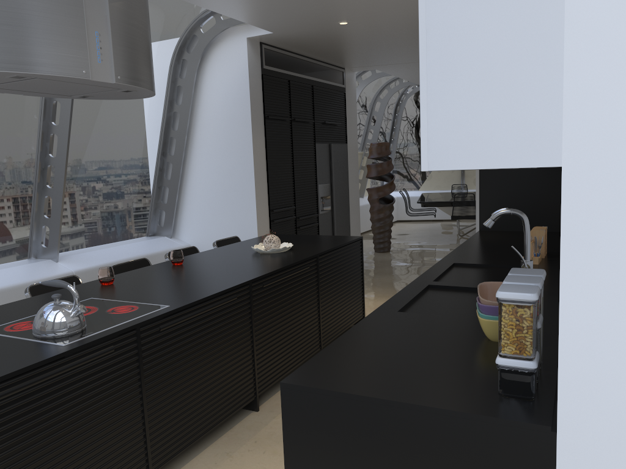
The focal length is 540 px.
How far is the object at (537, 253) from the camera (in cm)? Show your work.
Edges: (541, 242), (524, 259)
True size ≈ 16.1 cm
Size in the image = √((541 − 524)² + (259 − 242)²) = 24 px
Distance = focal length × true size ÷ size in the image = 540 × 16.1 ÷ 24 = 362.2 cm
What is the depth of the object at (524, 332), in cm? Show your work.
Edges: (521, 267), (516, 397)
True size ≈ 40.5 cm
Size in the image = √((521 − 516)² + (397 − 267)²) = 130 px
Distance = focal length × true size ÷ size in the image = 540 × 40.5 ÷ 130 = 168.2 cm
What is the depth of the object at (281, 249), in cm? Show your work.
Edges: (251, 247), (292, 246)
True size ≈ 32.9 cm
Size in the image = √((292 − 251)² + (247 − 246)²) = 41 px
Distance = focal length × true size ÷ size in the image = 540 × 32.9 ÷ 41 = 433.3 cm
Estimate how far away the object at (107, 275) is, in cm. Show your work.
Edges: (106, 266), (106, 285)
True size ≈ 11.7 cm
Size in the image = 285 − 266 = 19 px
Distance = focal length × true size ÷ size in the image = 540 × 11.7 ÷ 19 = 332.5 cm
